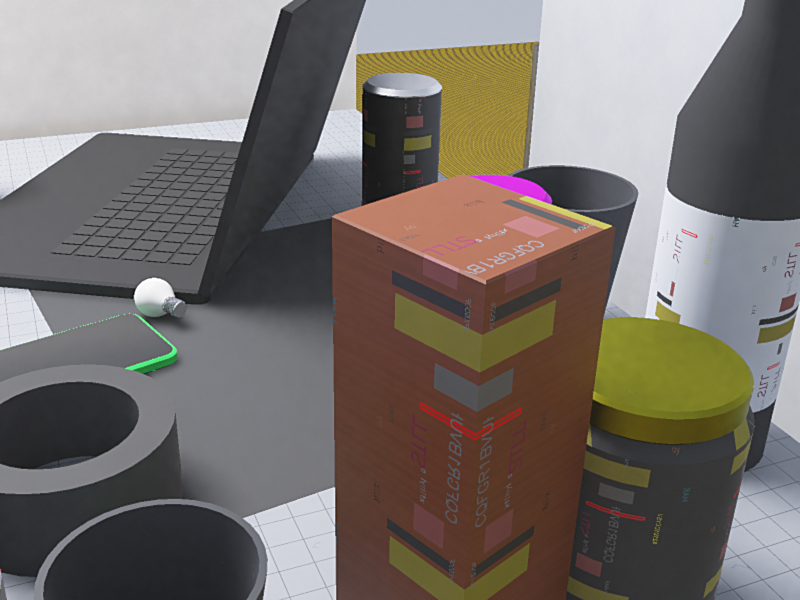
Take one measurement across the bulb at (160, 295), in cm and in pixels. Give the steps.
Physical size ≈ 2.4 cm
Edges: (160, 315), (161, 280)
Size in the image = √((161 − 160)² + (315 − 280)²) = 35 px
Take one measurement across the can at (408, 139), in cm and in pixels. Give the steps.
Physical size ≈ 6.4 cm
Edges: (362, 139), (439, 139)
Size in the image = 439 − 362 = 77 px
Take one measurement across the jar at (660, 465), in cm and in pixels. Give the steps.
Physical size ≈ 6.5 cm
Edges: (585, 455), (742, 476)
Size in the image = √((742 − 585)² + (476 − 455)²) = 158 px
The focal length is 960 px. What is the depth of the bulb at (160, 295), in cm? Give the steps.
Distance from the camera = focal length × physical size / size in the image = 960 × 2.4 / 35 = 65.8 cm
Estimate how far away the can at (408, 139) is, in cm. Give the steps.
Distance from the camera = focal length × physical size / size in the image = 960 × 6.4 / 77 = 79.8 cm
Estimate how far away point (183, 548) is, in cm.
37.7
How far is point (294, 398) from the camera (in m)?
0.58
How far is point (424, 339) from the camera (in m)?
0.31
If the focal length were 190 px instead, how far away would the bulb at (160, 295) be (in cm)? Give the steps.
Distance from the camera = focal length × physical size / size in the image = 190 × 2.4 / 35 = 13.0 cm
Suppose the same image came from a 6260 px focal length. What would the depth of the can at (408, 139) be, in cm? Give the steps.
Distance from the camera = focal length × physical size / size in the image = 6260 × 6.4 / 77 = 520.3 cm
